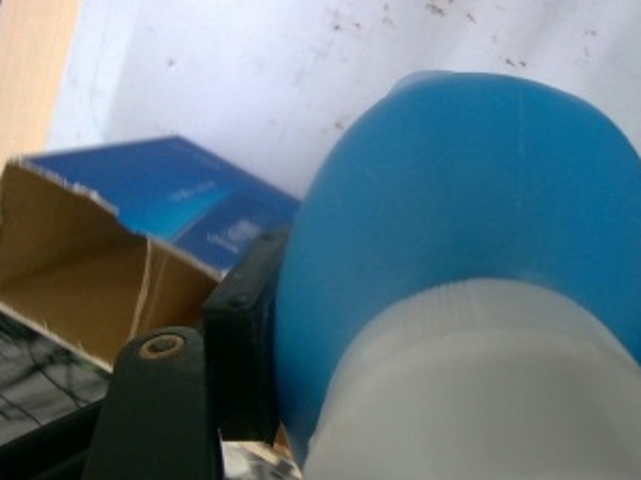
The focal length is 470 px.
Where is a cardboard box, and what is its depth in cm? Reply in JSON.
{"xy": [131, 218], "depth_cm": 26.2}
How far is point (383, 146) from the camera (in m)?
0.075
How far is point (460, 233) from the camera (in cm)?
6.9
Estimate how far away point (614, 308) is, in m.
0.070
